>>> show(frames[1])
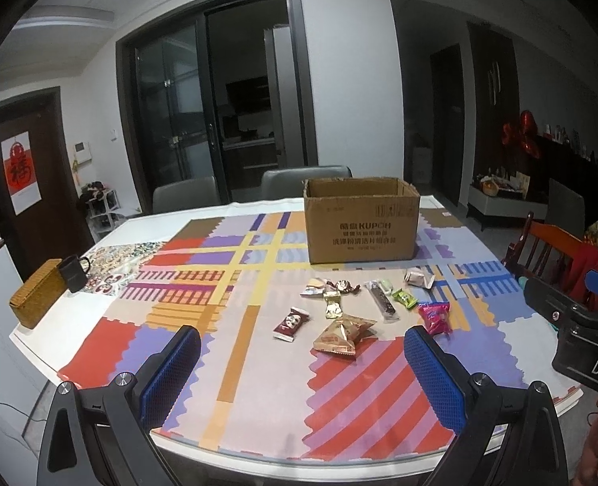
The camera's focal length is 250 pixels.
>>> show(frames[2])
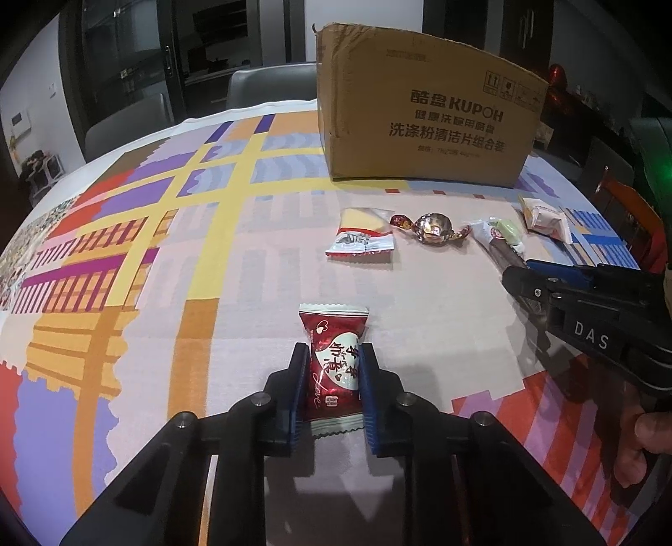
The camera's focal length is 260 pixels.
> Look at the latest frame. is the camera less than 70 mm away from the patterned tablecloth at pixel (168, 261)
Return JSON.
{"result": false}
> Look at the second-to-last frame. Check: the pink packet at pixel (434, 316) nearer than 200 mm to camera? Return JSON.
{"result": false}
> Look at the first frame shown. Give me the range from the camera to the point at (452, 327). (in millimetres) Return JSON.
{"result_mm": 331}
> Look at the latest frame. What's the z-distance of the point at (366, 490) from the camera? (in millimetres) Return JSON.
{"result_mm": 87}
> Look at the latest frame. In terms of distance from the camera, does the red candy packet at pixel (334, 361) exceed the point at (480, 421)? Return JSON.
{"result": true}
